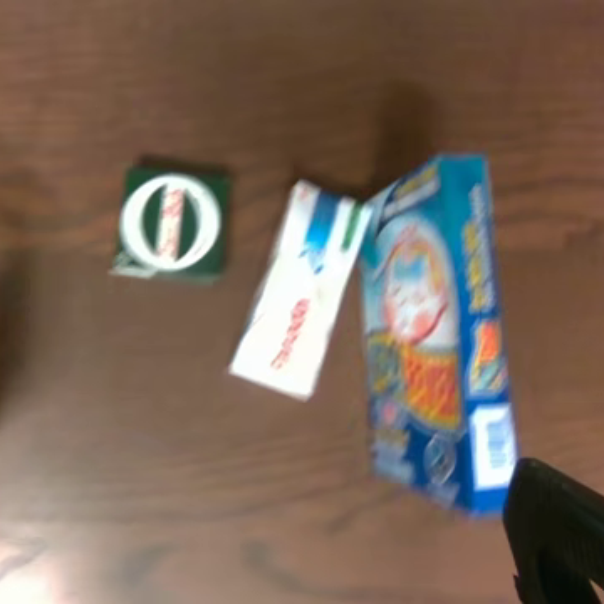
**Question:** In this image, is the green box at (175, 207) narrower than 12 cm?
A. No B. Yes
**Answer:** B

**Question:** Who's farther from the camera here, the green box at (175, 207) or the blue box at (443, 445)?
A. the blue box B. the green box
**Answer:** B

